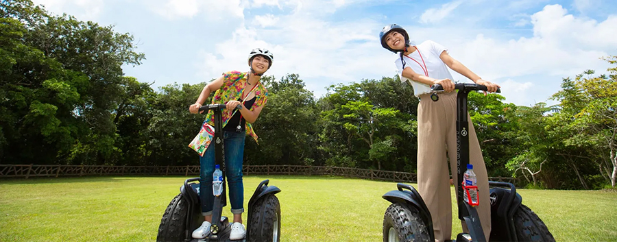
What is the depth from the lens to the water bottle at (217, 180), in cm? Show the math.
Edges: (218, 164), (217, 196)
Real span parallel to the image plane ≈ 27.7 cm
Span in pixels = √((218 − 217)² + (196 − 164)²) = 32 px
Focal length ≈ 300 px
Distance from the camera = focal length × real span / span in pixels = 300 × 27.7 / 32 = 259.7 cm
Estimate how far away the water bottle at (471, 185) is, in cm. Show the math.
Edges: (467, 164), (473, 206)
Real span parallel to the image plane ≈ 29.5 cm
Span in pixels = √((473 − 467)² + (206 − 164)²) = 42 px
Distance from the camera = focal length × real span / span in pixels = 300 × 29.5 / 42 = 210.7 cm
